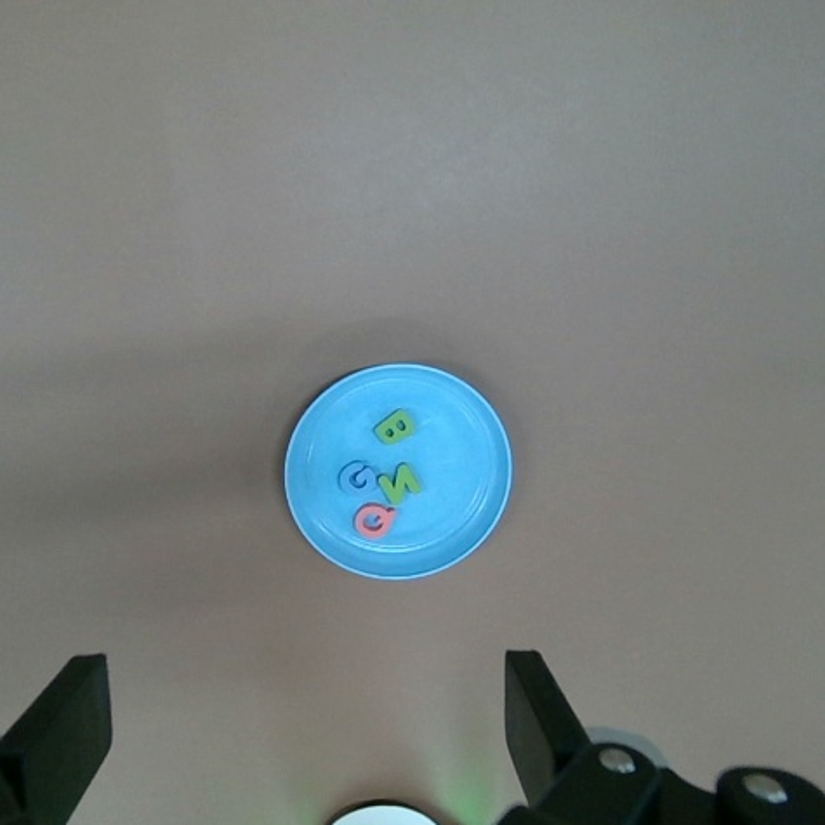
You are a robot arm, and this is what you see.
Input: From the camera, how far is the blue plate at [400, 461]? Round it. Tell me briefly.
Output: Looks like 24 inches.
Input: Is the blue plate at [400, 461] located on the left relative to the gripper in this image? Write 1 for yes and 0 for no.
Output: 0
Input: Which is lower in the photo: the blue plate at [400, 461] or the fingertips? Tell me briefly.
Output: The fingertips are lower in the photo.
